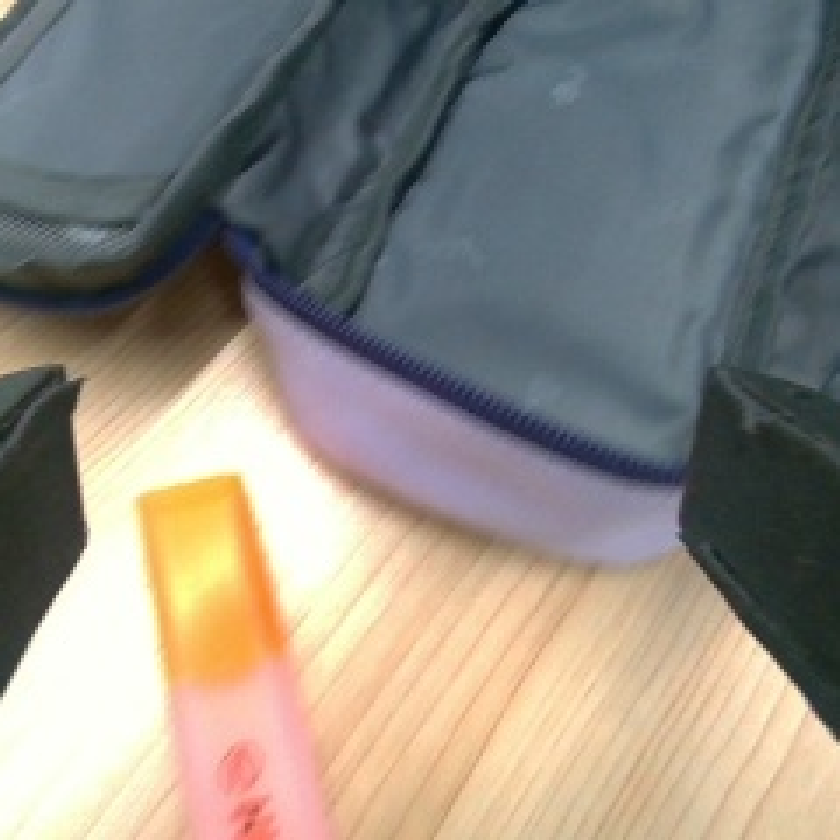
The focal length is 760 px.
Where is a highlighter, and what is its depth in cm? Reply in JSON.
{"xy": [232, 684], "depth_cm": 14.3}
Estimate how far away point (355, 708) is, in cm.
15.4
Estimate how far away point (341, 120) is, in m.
0.19
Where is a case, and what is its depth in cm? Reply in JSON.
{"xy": [505, 194], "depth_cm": 19.6}
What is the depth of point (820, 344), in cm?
16.9
